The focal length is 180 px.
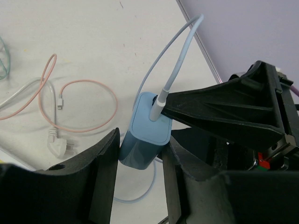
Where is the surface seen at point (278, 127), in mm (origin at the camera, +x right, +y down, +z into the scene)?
(80, 9, 111)

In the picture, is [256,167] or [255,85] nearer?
[256,167]

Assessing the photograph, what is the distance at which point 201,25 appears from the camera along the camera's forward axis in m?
0.675

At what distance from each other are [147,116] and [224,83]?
72 mm

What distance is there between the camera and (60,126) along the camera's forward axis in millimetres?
324

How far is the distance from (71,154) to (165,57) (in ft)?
1.169

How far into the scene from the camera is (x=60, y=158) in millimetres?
309

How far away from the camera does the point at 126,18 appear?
49.5cm

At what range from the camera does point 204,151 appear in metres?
0.168

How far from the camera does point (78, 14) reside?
16.62 inches

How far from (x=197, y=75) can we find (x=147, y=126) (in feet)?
1.611

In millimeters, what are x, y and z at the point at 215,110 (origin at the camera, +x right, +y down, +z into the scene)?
(47, -2, 129)

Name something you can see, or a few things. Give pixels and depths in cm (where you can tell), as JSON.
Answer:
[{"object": "pale blue cable", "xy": [180, 60]}, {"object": "blue plug", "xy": [146, 132], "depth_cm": 11.3}, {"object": "white plug", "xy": [58, 145], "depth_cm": 29.3}, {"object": "pink cable", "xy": [117, 103]}]

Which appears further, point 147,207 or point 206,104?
point 147,207

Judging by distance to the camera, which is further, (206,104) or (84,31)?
(84,31)

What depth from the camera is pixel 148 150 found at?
11.8 centimetres

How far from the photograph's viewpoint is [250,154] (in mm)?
136

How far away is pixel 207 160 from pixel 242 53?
55.2 cm
